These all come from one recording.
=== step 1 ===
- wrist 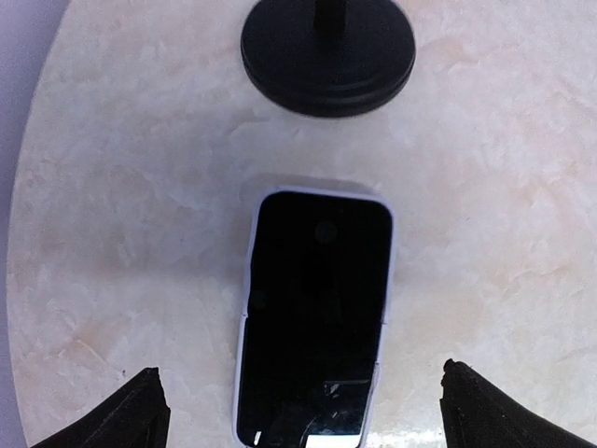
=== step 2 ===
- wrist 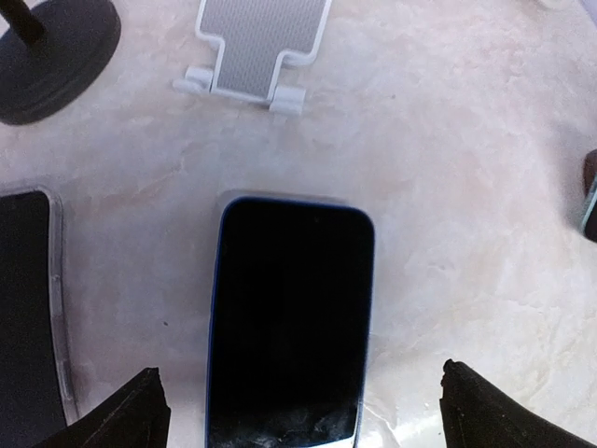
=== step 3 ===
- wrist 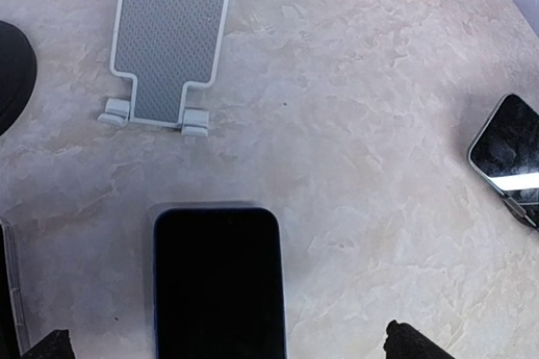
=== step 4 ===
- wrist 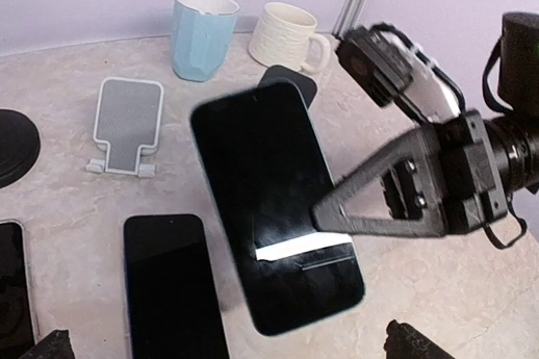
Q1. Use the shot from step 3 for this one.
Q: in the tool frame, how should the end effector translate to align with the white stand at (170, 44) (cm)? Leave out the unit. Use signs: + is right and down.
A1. (-3.3, -6.3)

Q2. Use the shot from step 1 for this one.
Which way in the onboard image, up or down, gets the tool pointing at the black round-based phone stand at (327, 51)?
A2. up

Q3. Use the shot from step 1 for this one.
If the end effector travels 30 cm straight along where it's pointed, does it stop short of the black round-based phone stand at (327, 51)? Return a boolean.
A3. False

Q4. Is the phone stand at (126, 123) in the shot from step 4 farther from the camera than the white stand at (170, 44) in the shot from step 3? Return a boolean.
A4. True

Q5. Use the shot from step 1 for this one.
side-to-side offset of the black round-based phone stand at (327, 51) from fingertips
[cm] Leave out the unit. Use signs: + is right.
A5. 1.6

